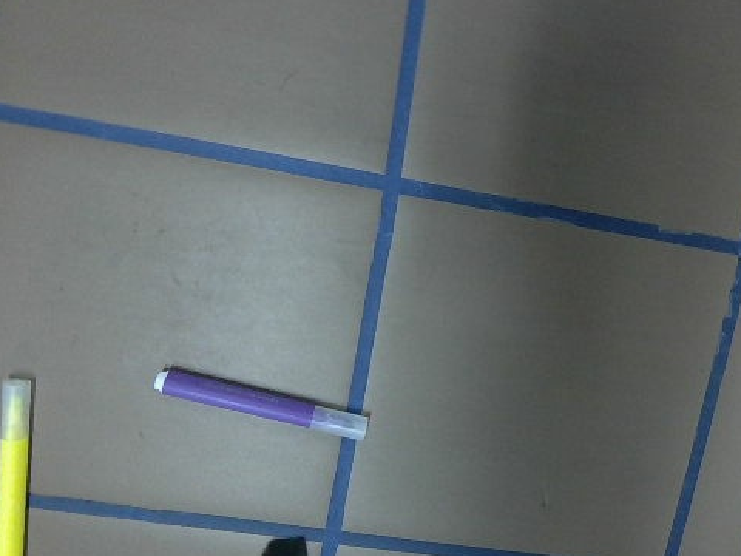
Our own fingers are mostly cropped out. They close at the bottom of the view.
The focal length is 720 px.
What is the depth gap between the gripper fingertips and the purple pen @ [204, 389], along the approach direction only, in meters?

0.287 meters ahead.

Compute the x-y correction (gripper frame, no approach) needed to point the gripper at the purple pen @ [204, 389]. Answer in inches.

It's 7.1 inches left and 1.4 inches down in the gripper's frame.

